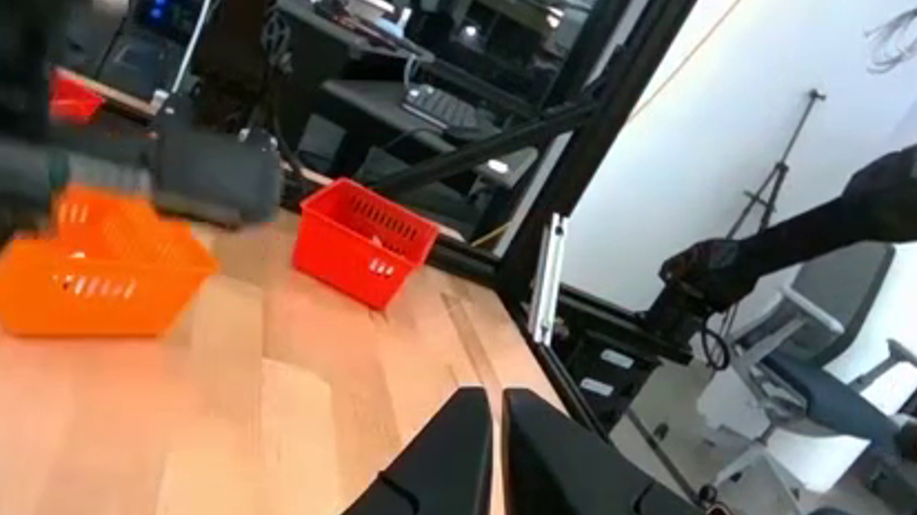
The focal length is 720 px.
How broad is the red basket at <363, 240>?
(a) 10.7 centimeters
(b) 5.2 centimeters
(a)

